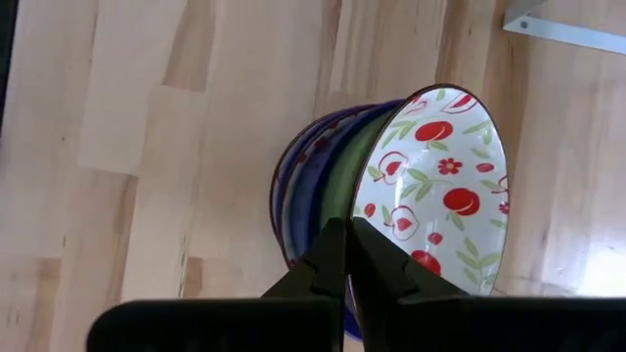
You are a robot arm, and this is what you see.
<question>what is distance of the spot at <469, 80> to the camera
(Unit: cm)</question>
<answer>27.2 centimetres</answer>
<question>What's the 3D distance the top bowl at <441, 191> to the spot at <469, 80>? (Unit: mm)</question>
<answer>144 millimetres</answer>
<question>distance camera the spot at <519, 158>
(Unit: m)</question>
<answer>0.280 metres</answer>
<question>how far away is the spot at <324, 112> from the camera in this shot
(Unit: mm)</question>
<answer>254 millimetres</answer>
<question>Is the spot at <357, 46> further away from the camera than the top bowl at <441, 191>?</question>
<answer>yep</answer>
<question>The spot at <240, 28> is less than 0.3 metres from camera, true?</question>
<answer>yep</answer>
